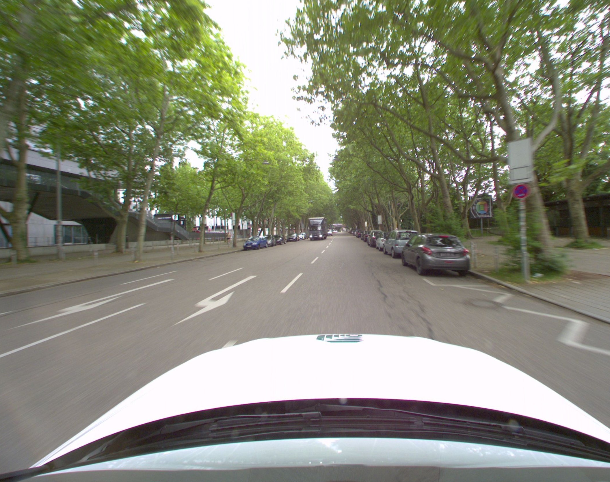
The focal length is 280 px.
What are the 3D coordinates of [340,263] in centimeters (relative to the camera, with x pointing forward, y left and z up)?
(1259, -169, -101)

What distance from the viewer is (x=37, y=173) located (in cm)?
2581

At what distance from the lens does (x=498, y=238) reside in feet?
27.7

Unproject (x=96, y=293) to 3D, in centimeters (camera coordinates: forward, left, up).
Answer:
(873, 580, -144)

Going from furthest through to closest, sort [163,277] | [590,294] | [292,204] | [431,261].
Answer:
[292,204], [163,277], [431,261], [590,294]

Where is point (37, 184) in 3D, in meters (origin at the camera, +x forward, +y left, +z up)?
(25.89, 22.02, 4.75)

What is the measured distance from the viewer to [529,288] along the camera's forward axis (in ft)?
22.0

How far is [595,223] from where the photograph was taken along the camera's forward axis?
2105 centimetres

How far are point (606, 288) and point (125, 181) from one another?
31.0 metres

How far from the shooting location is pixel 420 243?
31.6 ft

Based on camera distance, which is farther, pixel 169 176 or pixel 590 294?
pixel 169 176

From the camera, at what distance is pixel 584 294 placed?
571 cm

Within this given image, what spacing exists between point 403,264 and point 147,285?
9.57 metres

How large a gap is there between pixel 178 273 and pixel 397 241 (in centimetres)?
1067

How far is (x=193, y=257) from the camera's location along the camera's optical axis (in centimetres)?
2138

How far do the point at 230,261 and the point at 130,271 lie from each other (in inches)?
182

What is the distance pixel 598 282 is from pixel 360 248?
1704cm

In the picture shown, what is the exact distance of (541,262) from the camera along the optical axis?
7.53 meters

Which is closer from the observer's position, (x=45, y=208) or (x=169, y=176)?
(x=169, y=176)

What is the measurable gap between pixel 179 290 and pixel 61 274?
9250mm

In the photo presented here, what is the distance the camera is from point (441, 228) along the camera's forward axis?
1474 cm

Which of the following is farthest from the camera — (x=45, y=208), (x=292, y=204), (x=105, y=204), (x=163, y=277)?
(x=292, y=204)

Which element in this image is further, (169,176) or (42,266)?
(169,176)
